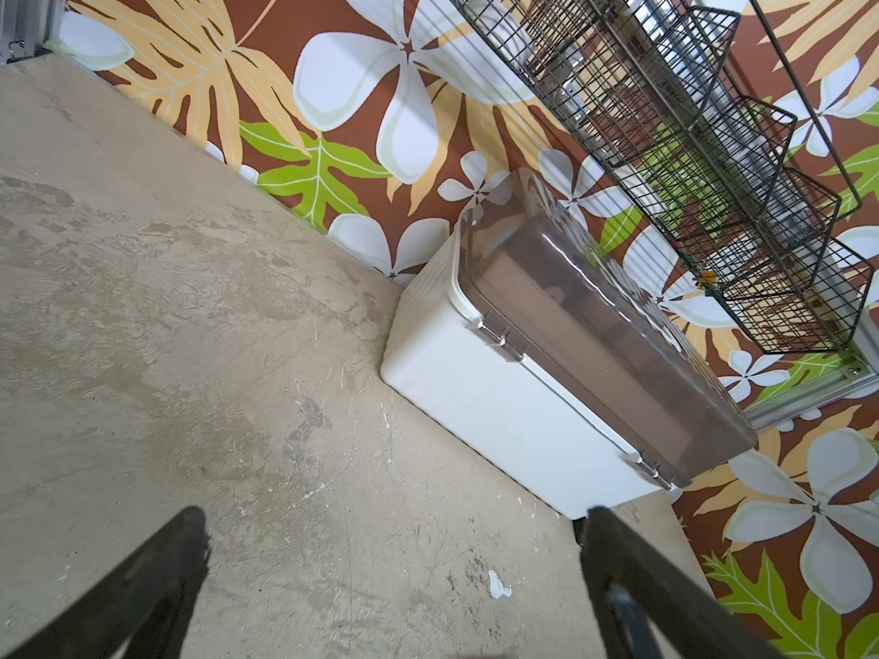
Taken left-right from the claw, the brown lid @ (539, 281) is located 12.4 cm to the right.
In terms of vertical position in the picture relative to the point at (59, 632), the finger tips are further up.
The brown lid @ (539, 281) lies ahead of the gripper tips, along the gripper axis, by 23.2 cm.
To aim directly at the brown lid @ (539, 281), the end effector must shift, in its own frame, down.
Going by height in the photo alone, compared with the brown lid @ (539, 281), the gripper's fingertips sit lower.
